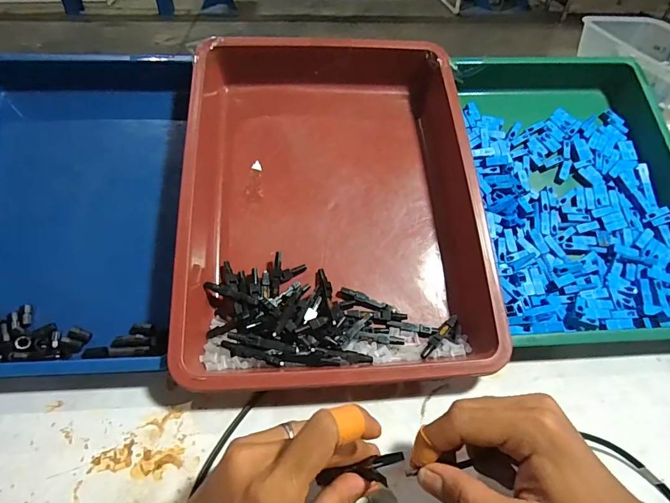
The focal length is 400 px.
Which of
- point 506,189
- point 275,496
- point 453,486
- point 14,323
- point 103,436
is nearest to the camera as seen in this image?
point 275,496

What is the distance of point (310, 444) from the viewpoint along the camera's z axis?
197mm

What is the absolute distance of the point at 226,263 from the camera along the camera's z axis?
0.37 m

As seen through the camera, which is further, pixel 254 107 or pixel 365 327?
pixel 254 107

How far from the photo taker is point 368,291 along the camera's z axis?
0.37 metres

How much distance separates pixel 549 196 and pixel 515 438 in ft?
0.95

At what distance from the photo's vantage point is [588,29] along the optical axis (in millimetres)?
531

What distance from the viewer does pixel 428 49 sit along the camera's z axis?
428 mm

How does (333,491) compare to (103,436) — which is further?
(103,436)

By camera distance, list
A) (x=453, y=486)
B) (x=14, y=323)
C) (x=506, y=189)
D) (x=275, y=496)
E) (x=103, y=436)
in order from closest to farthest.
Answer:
(x=275, y=496) → (x=453, y=486) → (x=103, y=436) → (x=14, y=323) → (x=506, y=189)

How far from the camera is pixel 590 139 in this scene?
0.45 m

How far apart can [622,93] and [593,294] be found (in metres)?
0.26

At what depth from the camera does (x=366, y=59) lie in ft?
3.69

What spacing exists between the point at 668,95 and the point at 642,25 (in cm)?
14.7

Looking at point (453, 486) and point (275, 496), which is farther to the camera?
point (453, 486)

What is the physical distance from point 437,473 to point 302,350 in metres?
0.14

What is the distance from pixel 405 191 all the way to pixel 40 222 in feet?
1.18

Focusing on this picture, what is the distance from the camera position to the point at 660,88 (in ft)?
1.56

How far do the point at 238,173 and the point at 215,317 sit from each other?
0.493ft

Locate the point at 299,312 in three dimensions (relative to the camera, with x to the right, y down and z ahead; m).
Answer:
(-0.031, 0.052, 0.344)

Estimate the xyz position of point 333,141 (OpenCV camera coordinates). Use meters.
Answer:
(-0.002, -0.119, 0.434)

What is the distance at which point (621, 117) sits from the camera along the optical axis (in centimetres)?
46.3

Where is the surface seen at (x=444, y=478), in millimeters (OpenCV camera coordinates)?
(63, 130, 231)
